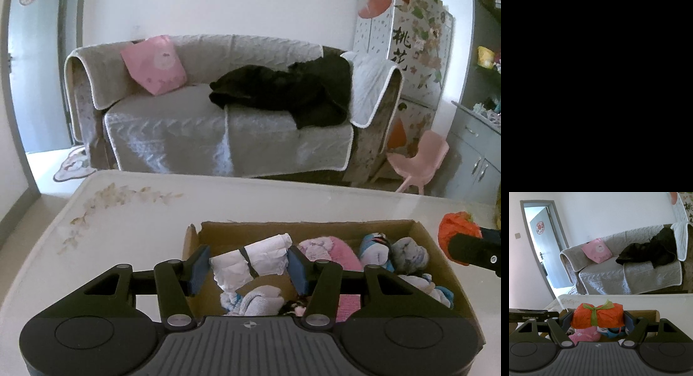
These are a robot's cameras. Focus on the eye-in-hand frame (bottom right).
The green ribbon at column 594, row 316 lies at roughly 126 mm from the camera.
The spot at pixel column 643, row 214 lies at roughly 1180 mm from the camera.
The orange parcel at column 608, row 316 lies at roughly 123 mm from the camera.
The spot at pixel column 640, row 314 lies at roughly 255 mm from the camera.
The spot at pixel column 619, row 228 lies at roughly 1429 mm from the camera.
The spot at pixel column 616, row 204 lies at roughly 1256 mm from the camera.
